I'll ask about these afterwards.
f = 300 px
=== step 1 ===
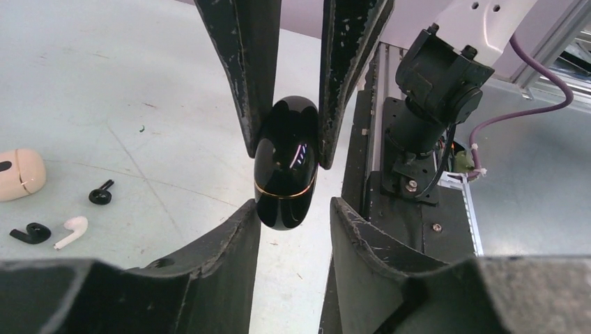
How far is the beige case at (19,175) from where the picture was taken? ~27.0 cm
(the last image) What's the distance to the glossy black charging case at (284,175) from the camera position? ~10.7 cm
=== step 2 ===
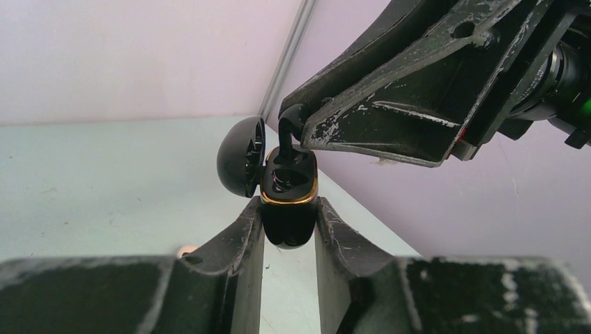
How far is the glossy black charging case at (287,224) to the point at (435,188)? ~67.5 cm
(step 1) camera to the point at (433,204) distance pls ~34.8 cm
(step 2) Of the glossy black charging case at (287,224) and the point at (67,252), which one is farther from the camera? The point at (67,252)
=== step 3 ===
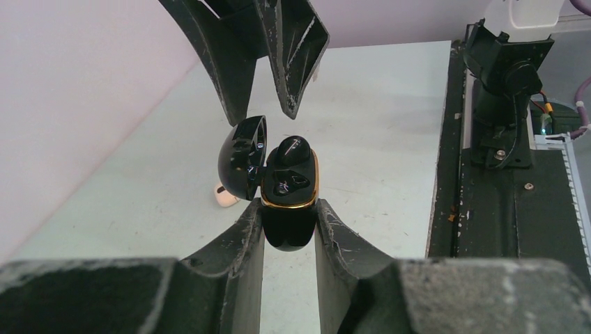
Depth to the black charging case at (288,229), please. ~11.6 cm
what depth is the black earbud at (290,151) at ~12.9 cm
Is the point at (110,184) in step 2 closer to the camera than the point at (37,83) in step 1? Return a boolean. False
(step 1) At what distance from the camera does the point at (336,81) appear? ~9.5 cm
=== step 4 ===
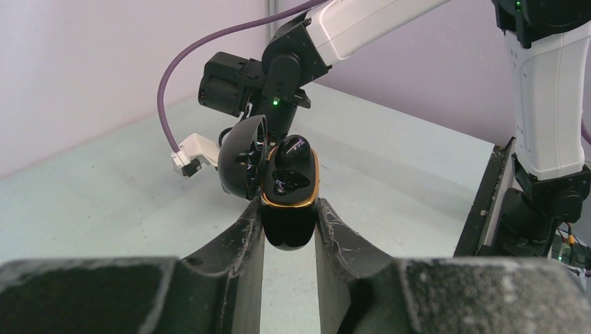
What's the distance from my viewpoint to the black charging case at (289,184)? ~11.7 cm
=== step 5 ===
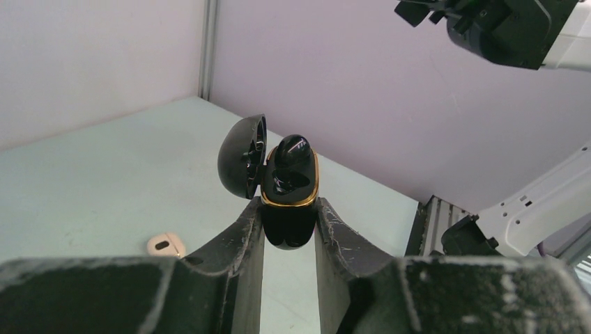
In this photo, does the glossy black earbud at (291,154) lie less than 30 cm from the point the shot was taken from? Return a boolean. True
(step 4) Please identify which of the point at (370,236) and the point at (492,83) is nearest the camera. The point at (370,236)
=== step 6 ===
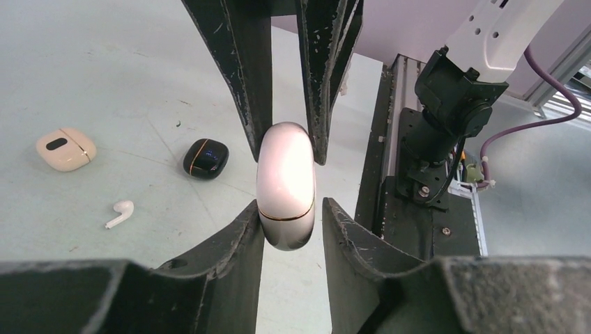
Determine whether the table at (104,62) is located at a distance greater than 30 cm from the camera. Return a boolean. True
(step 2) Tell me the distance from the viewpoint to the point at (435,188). ~70.5 cm
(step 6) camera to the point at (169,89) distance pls ~43.8 cm
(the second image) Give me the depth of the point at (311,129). ~12.9 cm
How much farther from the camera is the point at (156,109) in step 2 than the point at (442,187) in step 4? 13.2 cm
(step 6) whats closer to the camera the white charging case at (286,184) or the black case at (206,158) The white charging case
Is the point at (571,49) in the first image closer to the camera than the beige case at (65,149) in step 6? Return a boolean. False
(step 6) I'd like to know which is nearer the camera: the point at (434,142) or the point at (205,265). The point at (205,265)
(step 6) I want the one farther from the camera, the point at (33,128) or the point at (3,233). The point at (33,128)
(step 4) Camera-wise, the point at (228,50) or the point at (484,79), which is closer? The point at (484,79)
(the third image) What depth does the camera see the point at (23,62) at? ~55.2 cm
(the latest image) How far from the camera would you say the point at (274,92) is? ~48.4 cm
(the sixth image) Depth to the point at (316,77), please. ~11.4 cm
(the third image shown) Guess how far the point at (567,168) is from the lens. ~38.0 cm
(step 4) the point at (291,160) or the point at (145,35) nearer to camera The point at (291,160)
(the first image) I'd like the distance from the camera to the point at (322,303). ~26.3 cm
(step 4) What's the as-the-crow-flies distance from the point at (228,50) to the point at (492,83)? ~67.6 cm
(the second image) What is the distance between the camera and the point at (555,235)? ~58.3 cm
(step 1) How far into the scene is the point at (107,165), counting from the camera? ~31.8 cm
